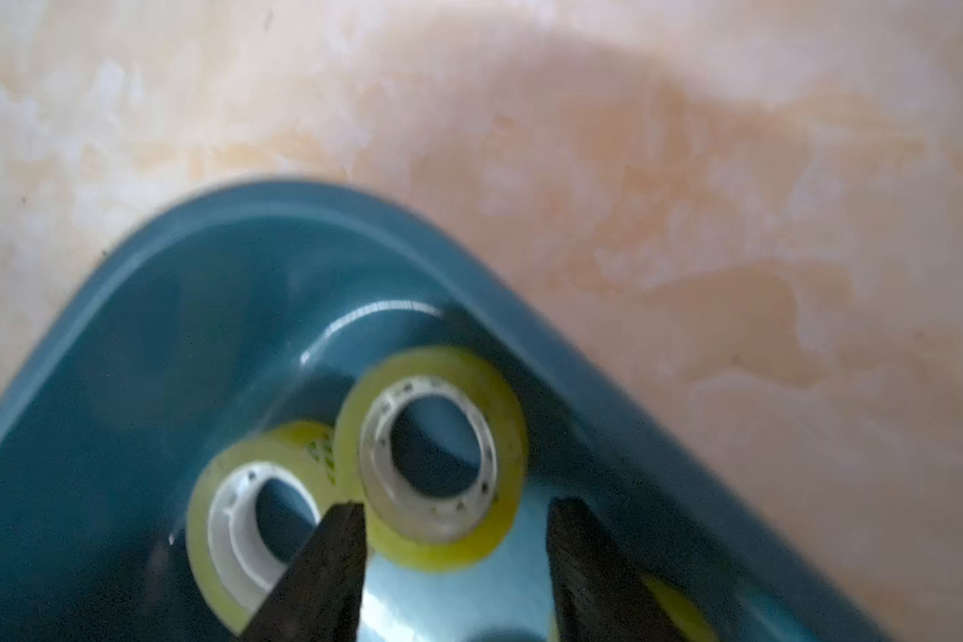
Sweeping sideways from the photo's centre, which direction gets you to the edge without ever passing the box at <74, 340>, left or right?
right
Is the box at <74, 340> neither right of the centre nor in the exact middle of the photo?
yes
